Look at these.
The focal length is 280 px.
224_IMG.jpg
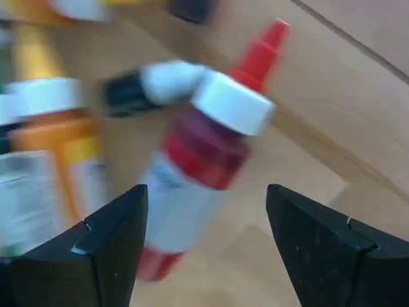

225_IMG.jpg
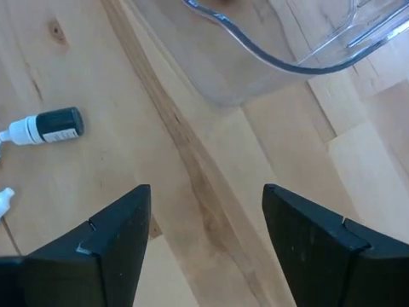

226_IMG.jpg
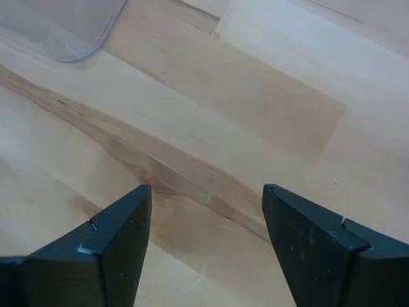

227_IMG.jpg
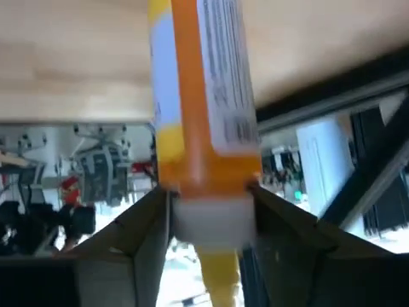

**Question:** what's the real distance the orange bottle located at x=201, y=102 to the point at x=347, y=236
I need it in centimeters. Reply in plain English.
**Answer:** Straight-line distance, the orange bottle located at x=201, y=102 to the point at x=347, y=236: 5.6 cm.

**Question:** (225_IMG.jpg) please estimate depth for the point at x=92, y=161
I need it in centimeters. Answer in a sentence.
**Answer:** From where the picture was taken, the point at x=92, y=161 is about 18.1 cm away.

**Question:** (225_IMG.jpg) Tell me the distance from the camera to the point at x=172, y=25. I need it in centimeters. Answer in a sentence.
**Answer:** The camera's distance to the point at x=172, y=25 comes out to 19.6 cm.

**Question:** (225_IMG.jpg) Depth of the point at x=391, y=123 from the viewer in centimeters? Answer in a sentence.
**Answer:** The camera sees the point at x=391, y=123 at a depth of 22.2 cm.

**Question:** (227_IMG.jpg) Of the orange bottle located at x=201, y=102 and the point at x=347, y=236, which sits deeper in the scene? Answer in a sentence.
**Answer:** Of the orange bottle located at x=201, y=102 and the point at x=347, y=236, the one with the larger depth is the orange bottle located at x=201, y=102.

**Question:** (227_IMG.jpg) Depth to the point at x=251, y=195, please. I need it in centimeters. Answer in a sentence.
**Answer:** The point at x=251, y=195 has a depth from the camera of 9.6 cm.

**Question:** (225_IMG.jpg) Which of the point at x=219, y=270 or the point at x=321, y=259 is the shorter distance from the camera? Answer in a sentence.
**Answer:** In the depth comparison of the point at x=219, y=270 and the point at x=321, y=259, the closer one is the point at x=321, y=259.

